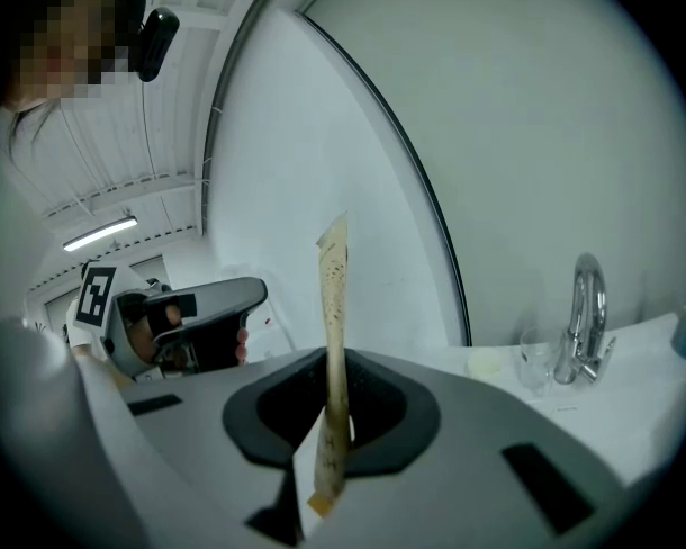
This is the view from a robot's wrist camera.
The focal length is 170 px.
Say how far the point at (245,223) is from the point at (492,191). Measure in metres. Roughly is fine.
1.23 m
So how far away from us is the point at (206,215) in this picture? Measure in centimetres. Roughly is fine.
231 cm
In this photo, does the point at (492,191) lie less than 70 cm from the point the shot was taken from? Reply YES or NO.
YES
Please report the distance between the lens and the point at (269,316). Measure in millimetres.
1071 mm
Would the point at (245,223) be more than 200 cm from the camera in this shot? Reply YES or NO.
NO
